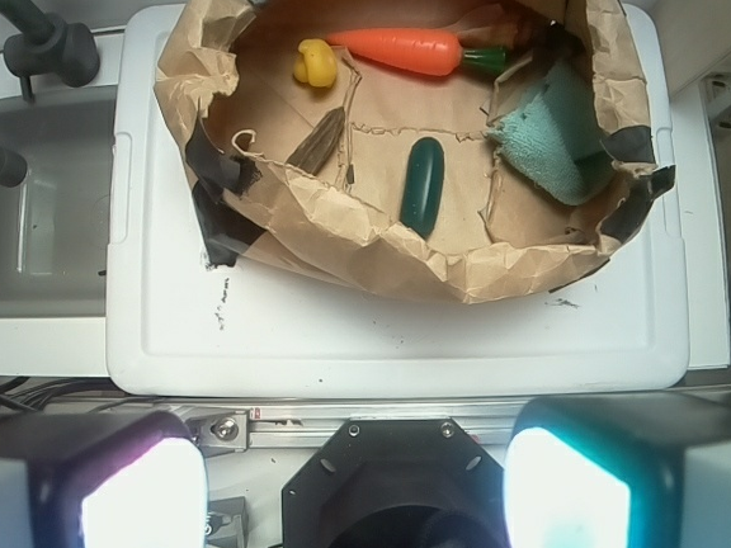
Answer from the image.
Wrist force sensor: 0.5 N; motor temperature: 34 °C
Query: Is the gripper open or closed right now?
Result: The gripper is open, with its two fingers wide apart.
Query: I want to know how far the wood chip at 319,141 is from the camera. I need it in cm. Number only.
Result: 28.6
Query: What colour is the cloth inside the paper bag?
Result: Teal green.
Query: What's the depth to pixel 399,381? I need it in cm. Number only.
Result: 27.8
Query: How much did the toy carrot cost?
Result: The photo can't tell me that.
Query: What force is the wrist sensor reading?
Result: 0.5 N
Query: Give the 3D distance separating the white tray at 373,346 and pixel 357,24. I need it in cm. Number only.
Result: 22.8
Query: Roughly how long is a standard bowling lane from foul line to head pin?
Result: About 18 metres (60 feet).
